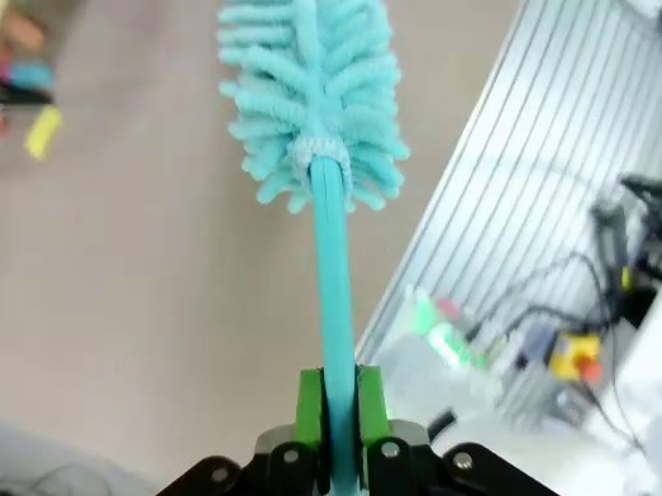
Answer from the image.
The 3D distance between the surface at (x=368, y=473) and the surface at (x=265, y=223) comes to 36.9 cm.
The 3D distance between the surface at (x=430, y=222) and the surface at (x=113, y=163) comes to 42.2 cm.
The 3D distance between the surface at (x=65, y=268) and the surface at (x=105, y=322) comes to 7.2 cm.
